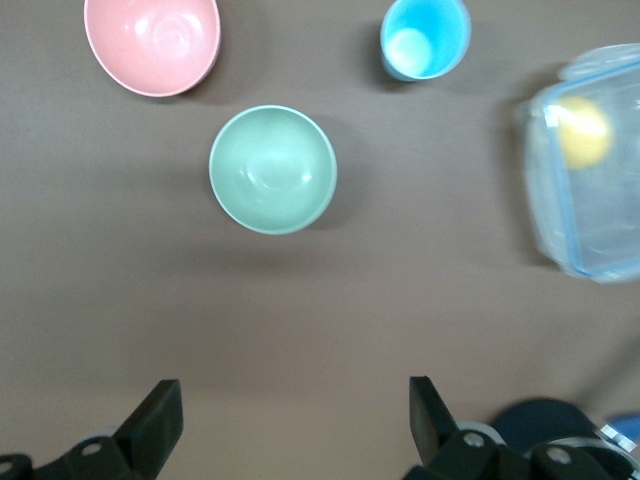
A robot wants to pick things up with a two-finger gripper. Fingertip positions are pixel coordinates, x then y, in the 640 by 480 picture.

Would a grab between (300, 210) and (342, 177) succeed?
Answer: No

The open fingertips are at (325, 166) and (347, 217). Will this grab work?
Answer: No

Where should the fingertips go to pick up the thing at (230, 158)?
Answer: [[271, 246], [279, 182]]

